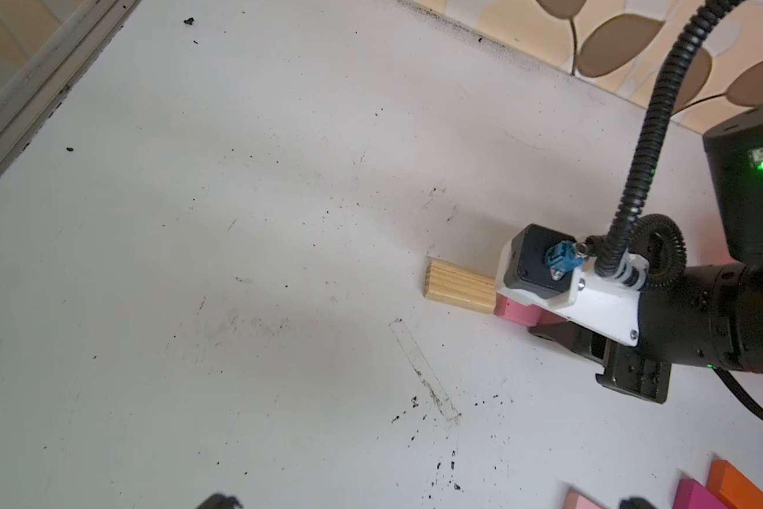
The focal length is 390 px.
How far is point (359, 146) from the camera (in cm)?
36.8
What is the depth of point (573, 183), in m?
0.437
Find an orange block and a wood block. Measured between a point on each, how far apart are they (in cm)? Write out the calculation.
Orange block: pixel (728, 484), depth ≈ 32.8 cm
Wood block: pixel (460, 287), depth ≈ 32.3 cm
Offset across the image ≈ 27.5 cm
Depth offset = 32.8 − 32.3 = 0.5 cm
Total distance = √(offset across the image² + depth offset²) = √(27.5² + 0.5²) = 27.5 cm
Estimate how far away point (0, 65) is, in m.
0.316
